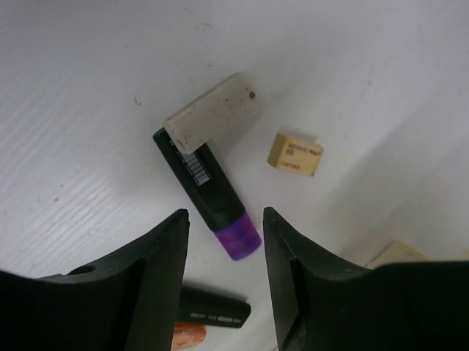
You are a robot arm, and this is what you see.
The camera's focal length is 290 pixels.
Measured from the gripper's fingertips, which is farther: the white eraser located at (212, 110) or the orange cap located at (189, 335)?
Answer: the orange cap
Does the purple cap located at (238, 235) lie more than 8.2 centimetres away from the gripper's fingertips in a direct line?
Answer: no
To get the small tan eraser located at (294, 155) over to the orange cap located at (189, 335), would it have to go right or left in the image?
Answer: left
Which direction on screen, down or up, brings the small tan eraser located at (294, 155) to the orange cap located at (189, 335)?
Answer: down
